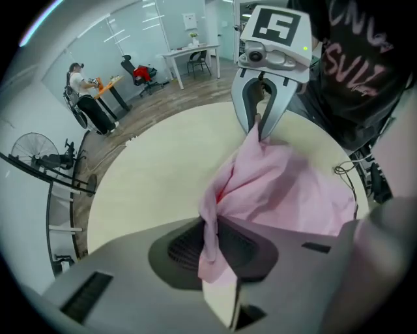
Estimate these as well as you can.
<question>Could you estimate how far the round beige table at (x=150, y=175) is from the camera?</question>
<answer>19.2 centimeters</answer>
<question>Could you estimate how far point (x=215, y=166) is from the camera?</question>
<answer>18.3 centimeters</answer>
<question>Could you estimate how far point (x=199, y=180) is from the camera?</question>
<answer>17.7 centimeters</answer>
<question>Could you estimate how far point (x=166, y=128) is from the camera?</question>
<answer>23.8 centimeters</answer>
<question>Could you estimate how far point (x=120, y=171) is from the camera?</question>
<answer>20.7 centimeters</answer>
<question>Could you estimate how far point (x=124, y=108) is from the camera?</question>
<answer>174.8 centimeters</answer>
